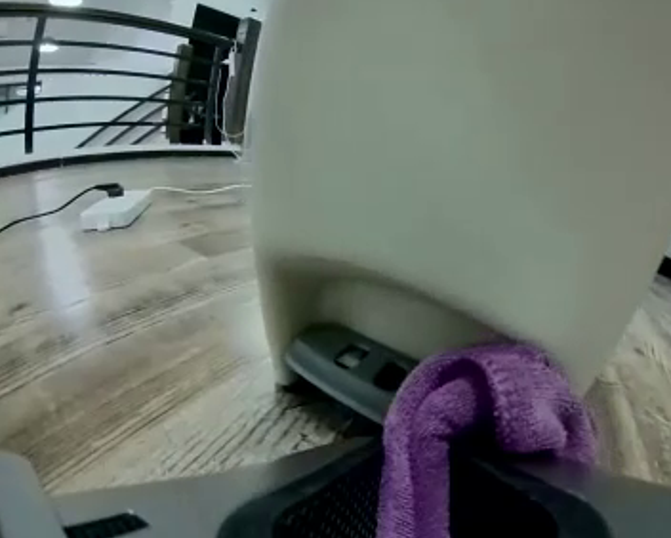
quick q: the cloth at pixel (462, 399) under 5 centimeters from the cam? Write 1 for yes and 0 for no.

0

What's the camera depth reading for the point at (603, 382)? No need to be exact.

Around 18 centimeters.

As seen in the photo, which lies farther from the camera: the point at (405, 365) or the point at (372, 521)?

The point at (405, 365), I'd say.

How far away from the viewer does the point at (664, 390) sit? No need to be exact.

Close to 16 centimeters.

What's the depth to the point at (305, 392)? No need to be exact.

I'd say 18 centimeters.

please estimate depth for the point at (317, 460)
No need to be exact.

Roughly 8 centimeters from the viewpoint.

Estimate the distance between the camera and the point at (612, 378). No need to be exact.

About 19 centimeters.

